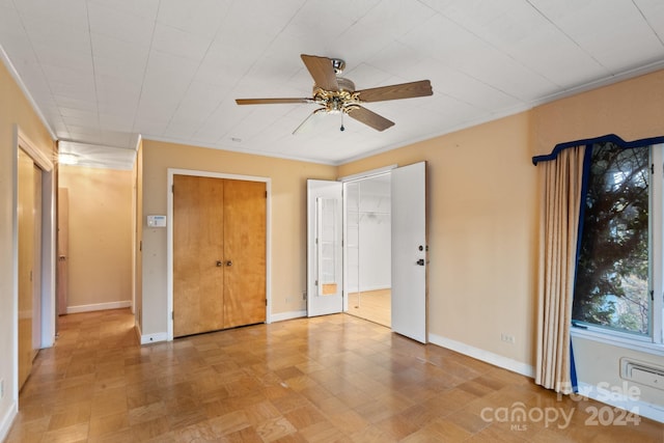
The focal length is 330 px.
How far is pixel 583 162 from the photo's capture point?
8.94ft

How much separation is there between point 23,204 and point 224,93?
2.09m

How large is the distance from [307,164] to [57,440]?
4.29 meters

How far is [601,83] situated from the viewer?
104 inches

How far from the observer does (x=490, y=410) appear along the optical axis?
2.58m

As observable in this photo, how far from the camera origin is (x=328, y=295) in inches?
215

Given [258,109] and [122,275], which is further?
[122,275]

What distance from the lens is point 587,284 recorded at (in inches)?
112

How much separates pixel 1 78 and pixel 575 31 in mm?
3724

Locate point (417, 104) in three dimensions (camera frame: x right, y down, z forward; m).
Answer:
(0.81, -1.10, 3.12)

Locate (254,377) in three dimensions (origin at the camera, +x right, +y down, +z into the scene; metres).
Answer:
(-0.74, 1.48, 3.16)

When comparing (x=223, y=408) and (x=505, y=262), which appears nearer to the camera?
(x=223, y=408)

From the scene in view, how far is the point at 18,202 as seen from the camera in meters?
2.70

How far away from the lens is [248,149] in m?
4.82

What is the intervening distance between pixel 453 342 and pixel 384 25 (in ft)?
10.9

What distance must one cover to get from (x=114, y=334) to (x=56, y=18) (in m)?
4.00

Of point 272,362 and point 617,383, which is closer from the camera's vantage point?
point 617,383

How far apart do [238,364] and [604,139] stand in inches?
152

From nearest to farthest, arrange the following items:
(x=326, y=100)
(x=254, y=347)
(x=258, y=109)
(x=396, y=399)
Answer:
1. (x=326, y=100)
2. (x=396, y=399)
3. (x=258, y=109)
4. (x=254, y=347)

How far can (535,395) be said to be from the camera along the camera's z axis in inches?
110

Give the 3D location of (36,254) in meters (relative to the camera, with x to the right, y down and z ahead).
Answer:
(-3.26, 0.37, 3.66)

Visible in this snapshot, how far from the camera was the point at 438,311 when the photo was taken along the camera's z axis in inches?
157

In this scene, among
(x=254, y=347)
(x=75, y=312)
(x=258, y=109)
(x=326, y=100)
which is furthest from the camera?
(x=75, y=312)
